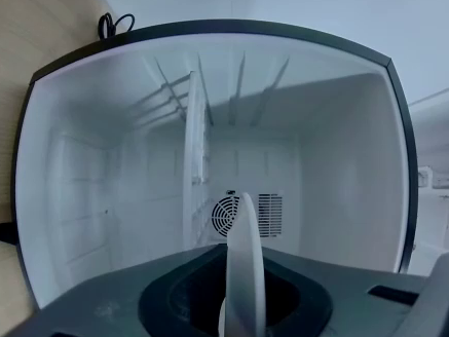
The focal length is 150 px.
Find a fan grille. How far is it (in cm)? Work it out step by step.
Location: (224, 214)
Opposite edges: (217, 232), (229, 196)
Apparent size = √((229 - 217)² + (232 - 196)²) = 38 px
Actual size ≈ 7.0 cm
Depth = focal length × actual size / apparent size = 150 × 7.0 / 38 = 27.6 cm
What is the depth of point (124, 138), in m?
0.28
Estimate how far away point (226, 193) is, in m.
0.28
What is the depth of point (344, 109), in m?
0.15
